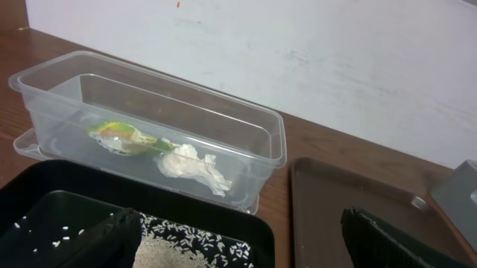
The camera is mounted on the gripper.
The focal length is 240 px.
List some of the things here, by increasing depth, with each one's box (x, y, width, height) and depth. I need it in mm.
- black tray: [0, 160, 274, 107]; 263 mm
- crumpled white tissue: [155, 144, 77, 53]; 305 mm
- clear plastic container: [9, 51, 278, 157]; 330 mm
- brown tray: [291, 159, 182, 109]; 412 mm

